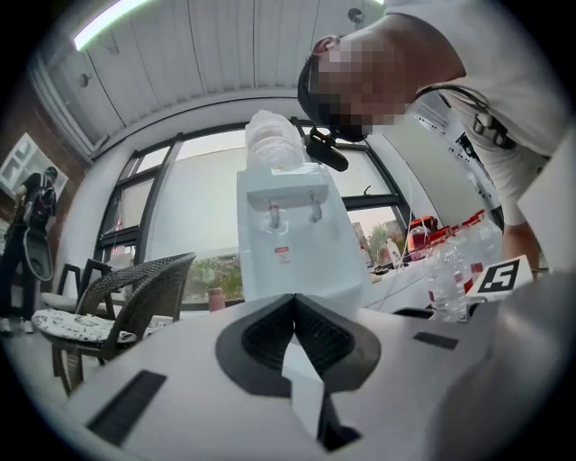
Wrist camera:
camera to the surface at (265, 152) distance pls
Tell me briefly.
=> Roughly 47.8 centimetres from the viewpoint.
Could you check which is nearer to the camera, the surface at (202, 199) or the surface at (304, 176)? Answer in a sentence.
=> The closer one is the surface at (304, 176).
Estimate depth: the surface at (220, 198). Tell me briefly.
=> 112.0 centimetres or so.
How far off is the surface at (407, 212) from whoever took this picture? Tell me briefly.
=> Estimated at 117.2 centimetres.
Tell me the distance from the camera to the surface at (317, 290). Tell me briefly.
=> Around 29.5 centimetres.
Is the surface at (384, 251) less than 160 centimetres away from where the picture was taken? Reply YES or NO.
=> YES
